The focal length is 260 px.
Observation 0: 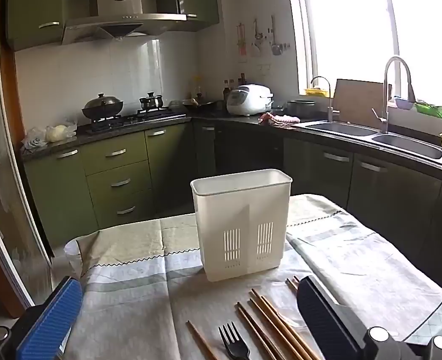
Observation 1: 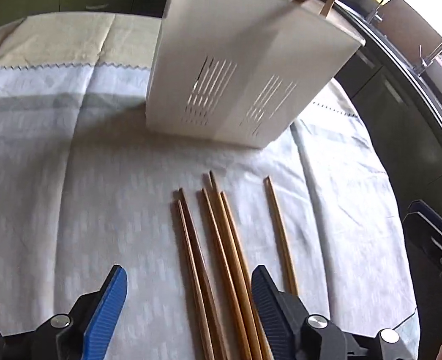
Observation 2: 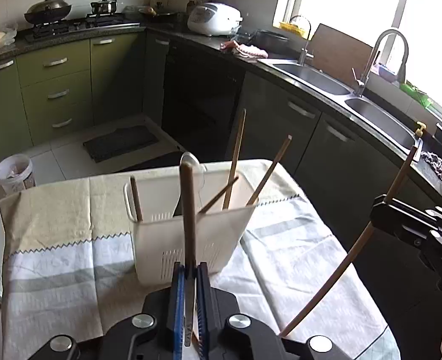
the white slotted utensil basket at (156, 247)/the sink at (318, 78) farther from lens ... The sink
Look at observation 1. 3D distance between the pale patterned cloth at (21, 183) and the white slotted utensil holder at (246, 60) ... 19.7 centimeters
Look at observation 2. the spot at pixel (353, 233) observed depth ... 96.3 centimeters
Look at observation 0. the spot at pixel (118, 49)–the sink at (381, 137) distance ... 209.8 centimeters
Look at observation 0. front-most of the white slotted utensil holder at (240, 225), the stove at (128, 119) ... The white slotted utensil holder
